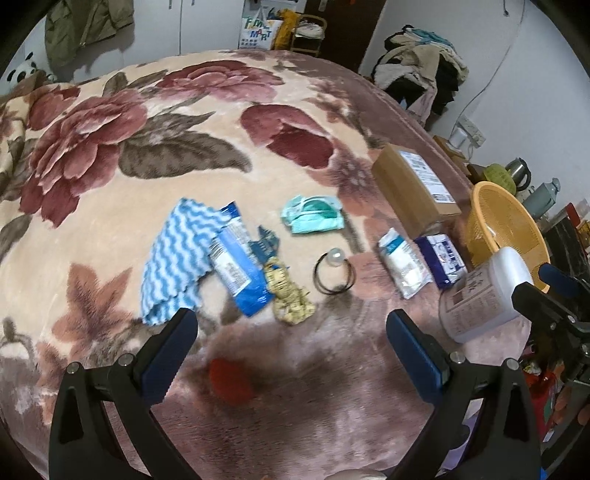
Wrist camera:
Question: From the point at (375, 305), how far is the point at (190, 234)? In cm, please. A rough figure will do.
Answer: The distance is about 24 centimeters.

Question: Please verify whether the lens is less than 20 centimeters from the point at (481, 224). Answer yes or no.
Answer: No.

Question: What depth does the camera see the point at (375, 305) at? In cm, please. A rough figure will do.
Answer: Somewhere near 28 centimeters.

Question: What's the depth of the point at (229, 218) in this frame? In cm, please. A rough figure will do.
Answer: The camera is 25 centimeters from the point at (229, 218).

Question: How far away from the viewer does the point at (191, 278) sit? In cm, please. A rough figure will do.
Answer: The depth is 22 centimeters.

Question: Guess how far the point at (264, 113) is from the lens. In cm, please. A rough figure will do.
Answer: The point at (264, 113) sits about 45 centimeters away.

